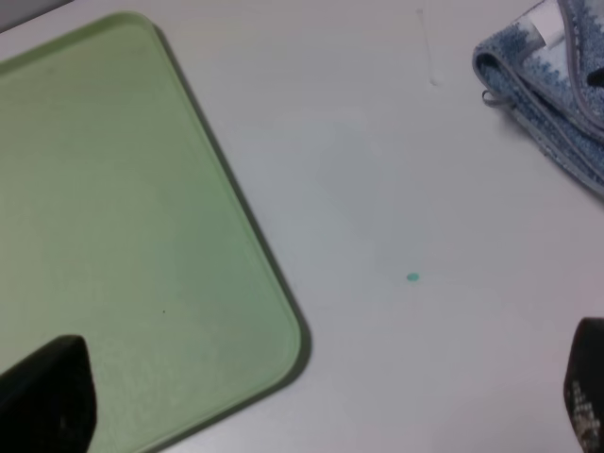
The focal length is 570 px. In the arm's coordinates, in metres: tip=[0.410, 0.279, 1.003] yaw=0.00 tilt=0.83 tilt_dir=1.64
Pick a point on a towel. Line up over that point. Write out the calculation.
Towel: at (557, 104)
Spot straight below the gripper: (344, 452)
Error right in the picture ≈ 0.160 m
Error up in the picture ≈ 0.227 m
Picture right, in the arm's axes = (cos(yaw), sin(yaw)) = (cos(0.00), sin(0.00)) = (1.000, 0.000)
Picture up, in the arm's axes = (-sin(yaw), cos(yaw)) = (0.000, 1.000)
Move = error right × picture right + error up × picture up = 0.160 × (1.000, 0.000) + 0.227 × (0.000, 1.000) = (0.160, 0.227) m
Target = tip + move = (0.410, 0.279) + (0.160, 0.227) = (0.570, 0.506) m
Length of the move = √(0.160² + 0.227²) = 0.278 m
Lined up to begin with (within 0.02 m)? 0.278 ≥ 0.02, so no
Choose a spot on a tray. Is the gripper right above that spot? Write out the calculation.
Tray: at (113, 237)
Spot straight below the gripper: (344, 452)
Error right in the picture ≈ -0.178 m
Error up in the picture ≈ 0.162 m
Picture right, in the arm's axes = (cos(yaw), sin(yaw)) = (cos(0.00), sin(0.00)) = (1.000, 0.000)
Picture up, in the arm's axes = (-sin(yaw), cos(yaw)) = (0.000, 1.000)
Move = error right × picture right + error up × picture up = -0.178 × (1.000, 0.000) + 0.162 × (0.000, 1.000) = (-0.178, 0.162) m
Target = tip + move = (0.410, 0.279) + (-0.178, 0.162) = (0.232, 0.441) m
Length of the move = √((-0.178)² + 0.162²) = 0.241 m
Lined up (within 0.02 m)? 0.241 ≥ 0.02, so no
